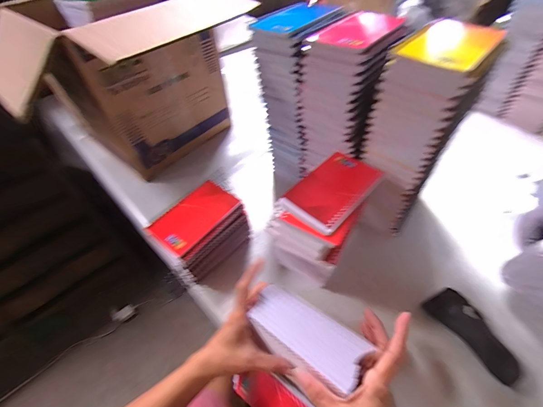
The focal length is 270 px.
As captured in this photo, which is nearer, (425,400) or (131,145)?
(425,400)

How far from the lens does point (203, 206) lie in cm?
42.2

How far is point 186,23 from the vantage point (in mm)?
535

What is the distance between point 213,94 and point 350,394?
0.600 meters

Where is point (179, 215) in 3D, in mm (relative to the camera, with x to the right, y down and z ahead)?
(-141, 18, 414)

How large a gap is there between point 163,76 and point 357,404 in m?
0.589

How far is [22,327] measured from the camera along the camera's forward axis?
105.9 centimetres

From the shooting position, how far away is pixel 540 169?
0.627 metres

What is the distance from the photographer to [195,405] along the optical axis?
0.519 m

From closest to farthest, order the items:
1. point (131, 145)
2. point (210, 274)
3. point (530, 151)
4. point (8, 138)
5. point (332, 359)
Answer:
point (332, 359) < point (210, 274) < point (131, 145) < point (530, 151) < point (8, 138)

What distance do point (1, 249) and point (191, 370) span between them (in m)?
1.103

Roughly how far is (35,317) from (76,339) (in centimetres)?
18.0

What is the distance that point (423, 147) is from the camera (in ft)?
1.102

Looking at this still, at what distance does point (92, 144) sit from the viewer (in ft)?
2.247

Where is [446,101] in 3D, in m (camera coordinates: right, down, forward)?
(0.191, -0.111, 0.296)

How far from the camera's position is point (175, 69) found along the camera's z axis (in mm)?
531

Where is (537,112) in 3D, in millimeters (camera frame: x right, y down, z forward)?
(596, -205, 606)

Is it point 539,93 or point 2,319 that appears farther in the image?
point 2,319

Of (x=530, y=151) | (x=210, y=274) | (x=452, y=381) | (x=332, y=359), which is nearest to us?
(x=332, y=359)

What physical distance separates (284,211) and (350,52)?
8.16 inches

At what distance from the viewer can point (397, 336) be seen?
0.921 ft

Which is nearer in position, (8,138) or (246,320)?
(246,320)

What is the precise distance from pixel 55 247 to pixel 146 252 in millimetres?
343
